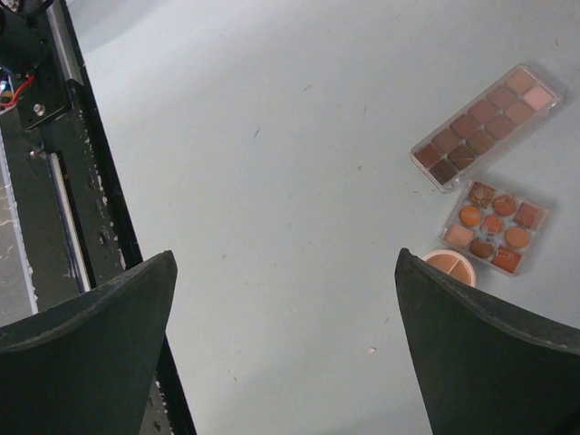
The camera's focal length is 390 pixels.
The point at (163, 127) appears at a camera distance of four hundred forty-four millimetres.
distance from the point at (385, 20) to the point at (163, 127) is roughly two hundred sixty-seven millimetres
Between the point at (353, 33) and the point at (381, 368), the lens is nearest to the point at (381, 368).
By my estimate, the point at (347, 406) is three hundred forty-four millimetres from the camera.
From the lens, the point at (529, 276) is about three hundred twenty-eight millimetres away.
The point at (404, 103) is at a depth of three hundred eighty-one millimetres.
Straight-line distance, the point at (529, 276) to the point at (347, 406): one hundred ninety-two millimetres.
The z-distance from the camera to the point at (385, 20) is four hundred two millimetres.
